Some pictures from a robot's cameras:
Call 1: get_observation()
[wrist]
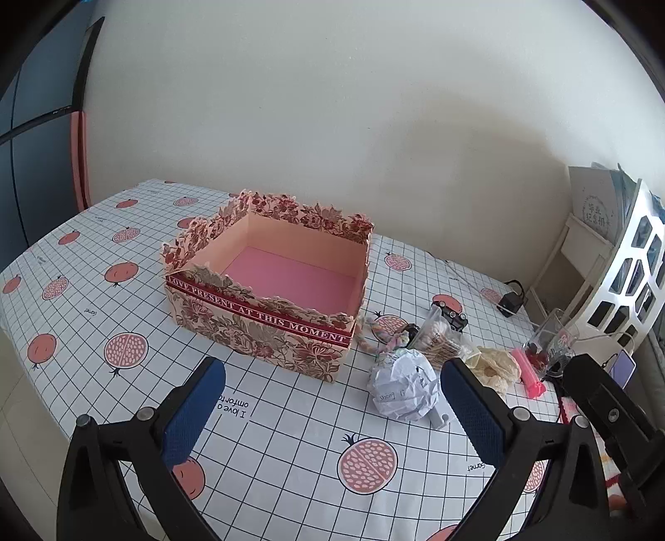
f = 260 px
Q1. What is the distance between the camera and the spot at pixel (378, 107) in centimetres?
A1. about 51.5 cm

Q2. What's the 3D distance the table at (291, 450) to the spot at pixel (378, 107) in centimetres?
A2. about 69.4 cm

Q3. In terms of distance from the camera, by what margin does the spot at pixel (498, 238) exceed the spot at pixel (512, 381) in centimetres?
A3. about 31.1 cm

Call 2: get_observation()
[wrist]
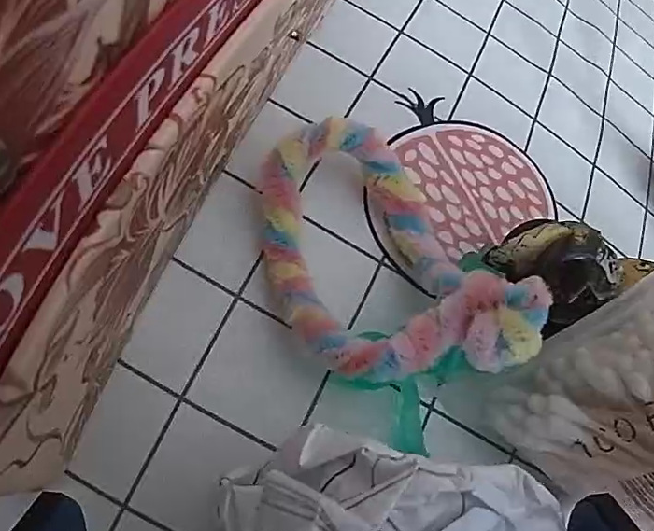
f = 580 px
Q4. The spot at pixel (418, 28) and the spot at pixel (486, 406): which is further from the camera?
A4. the spot at pixel (418, 28)

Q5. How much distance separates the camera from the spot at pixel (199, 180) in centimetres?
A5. about 11.6 cm

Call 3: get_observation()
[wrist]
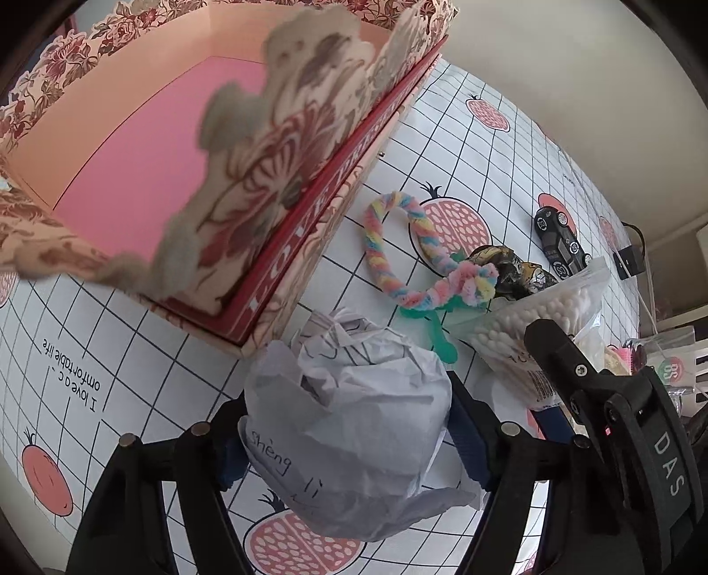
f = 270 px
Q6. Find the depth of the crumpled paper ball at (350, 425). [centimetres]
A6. about 7.1 cm

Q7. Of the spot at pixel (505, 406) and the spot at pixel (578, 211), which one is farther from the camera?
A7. the spot at pixel (578, 211)

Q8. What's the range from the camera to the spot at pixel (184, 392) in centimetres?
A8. about 11.0 cm

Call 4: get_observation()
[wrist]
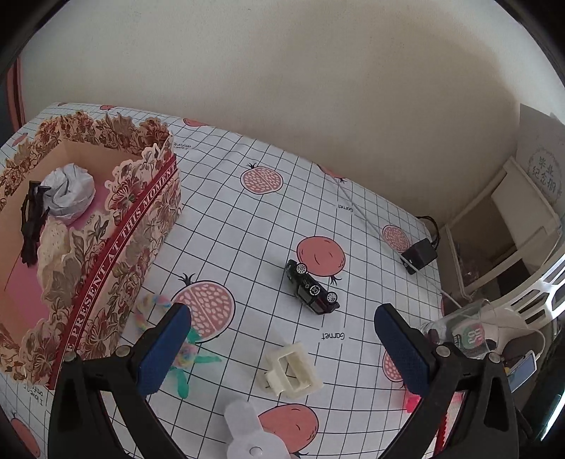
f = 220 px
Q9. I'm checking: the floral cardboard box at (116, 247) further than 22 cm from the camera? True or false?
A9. false

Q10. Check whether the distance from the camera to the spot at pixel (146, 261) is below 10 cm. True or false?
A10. false

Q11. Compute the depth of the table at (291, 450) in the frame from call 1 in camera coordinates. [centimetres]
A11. about 21.7 cm

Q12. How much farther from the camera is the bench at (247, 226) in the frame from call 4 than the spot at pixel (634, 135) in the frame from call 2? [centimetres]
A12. 5.4 cm

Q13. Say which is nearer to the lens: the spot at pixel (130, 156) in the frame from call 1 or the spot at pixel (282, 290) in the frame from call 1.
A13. the spot at pixel (282, 290) in the frame from call 1

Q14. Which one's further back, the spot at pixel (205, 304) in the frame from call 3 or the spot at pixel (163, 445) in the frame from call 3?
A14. the spot at pixel (163, 445) in the frame from call 3

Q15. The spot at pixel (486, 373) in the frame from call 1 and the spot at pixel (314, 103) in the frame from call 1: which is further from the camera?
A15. the spot at pixel (314, 103) in the frame from call 1

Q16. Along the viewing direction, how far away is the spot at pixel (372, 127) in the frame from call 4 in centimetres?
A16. about 36.2 cm

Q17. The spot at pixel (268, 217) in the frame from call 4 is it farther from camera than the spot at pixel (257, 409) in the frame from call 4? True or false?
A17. true

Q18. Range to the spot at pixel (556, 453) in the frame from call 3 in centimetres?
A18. about 6.1 cm

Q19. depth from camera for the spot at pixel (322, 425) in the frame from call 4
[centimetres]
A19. about 16.3 cm

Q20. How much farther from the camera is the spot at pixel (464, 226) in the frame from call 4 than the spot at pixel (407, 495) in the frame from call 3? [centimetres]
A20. 36.0 cm

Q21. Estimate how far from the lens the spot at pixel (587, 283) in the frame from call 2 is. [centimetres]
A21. about 13.3 cm

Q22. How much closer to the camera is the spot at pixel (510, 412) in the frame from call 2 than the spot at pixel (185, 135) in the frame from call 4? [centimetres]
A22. 20.0 cm

